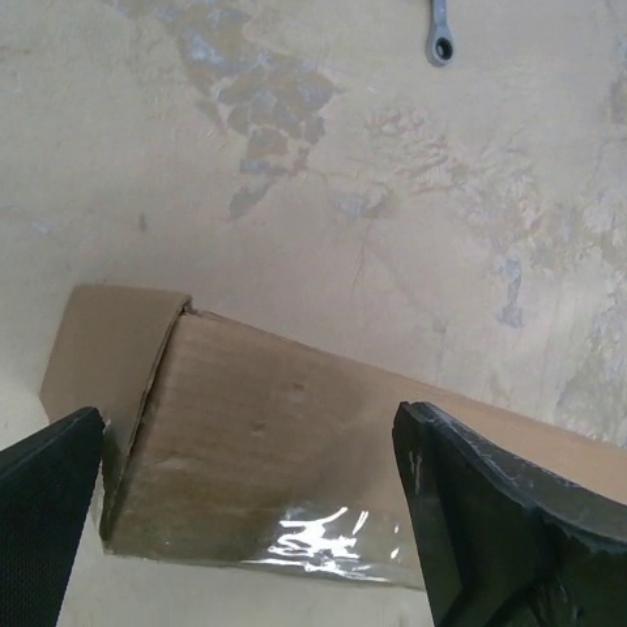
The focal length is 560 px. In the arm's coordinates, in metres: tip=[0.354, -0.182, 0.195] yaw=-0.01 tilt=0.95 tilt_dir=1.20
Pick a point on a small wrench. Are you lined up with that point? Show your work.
Small wrench: pixel (439, 46)
Going straight down, the gripper lands at: (258, 410)
Error right in the picture ≈ 0.222 m
Error up in the picture ≈ 0.229 m
Picture right, in the arm's axes = (cos(yaw), sin(yaw)) = (cos(-0.01), sin(-0.01)) = (1.000, -0.010)
Picture up, in the arm's axes = (-sin(yaw), cos(yaw)) = (0.010, 1.000)
Move = error right × picture right + error up × picture up = 0.222 × (1.000, -0.010) + 0.229 × (0.010, 1.000) = (0.224, 0.227) m
New position = tip + move = (0.354, -0.182) + (0.224, 0.227) = (0.578, 0.045) m
Length of the move = √(0.224² + 0.227²) = 0.319 m
Lined up (within 0.02 m)? 0.319 ≥ 0.02, so no
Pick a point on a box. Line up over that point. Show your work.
Box: pixel (250, 476)
Going straight down, the gripper lands at: (258, 410)
Error right in the picture ≈ -0.002 m
Error up in the picture ≈ -0.017 m
Picture right, in the arm's axes = (cos(yaw), sin(yaw)) = (cos(-0.01), sin(-0.01)) = (1.000, -0.010)
Picture up, in the arm's axes = (-sin(yaw), cos(yaw)) = (0.010, 1.000)
Move = error right × picture right + error up × picture up = -0.002 × (1.000, -0.010) + (-0.017) × (0.010, 1.000) = (-0.002, -0.017) m
New position = tip + move = (0.354, -0.182) + (-0.002, -0.017) = (0.352, -0.199) m
Length of the move = √((-0.002)² + (-0.017)²) = 0.017 m
Lined up to begin with (within 0.02 m)? 0.017 < 0.02, so yes
